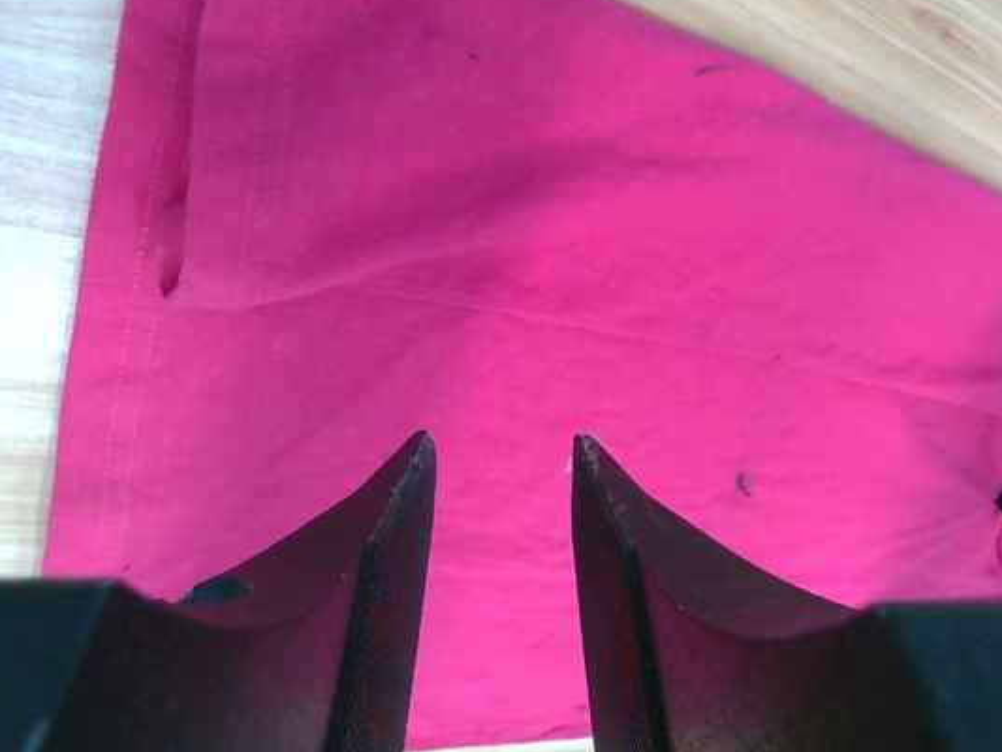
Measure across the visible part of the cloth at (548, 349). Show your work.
True size ≈ 24.2 cm
Opposite edges: (425, 612), (693, 41)
Size in pixels = √((693 − 425)² + (612 − 41)²) = 631 px
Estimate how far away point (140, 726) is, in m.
0.036
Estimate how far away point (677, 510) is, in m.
0.341
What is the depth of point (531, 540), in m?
0.315
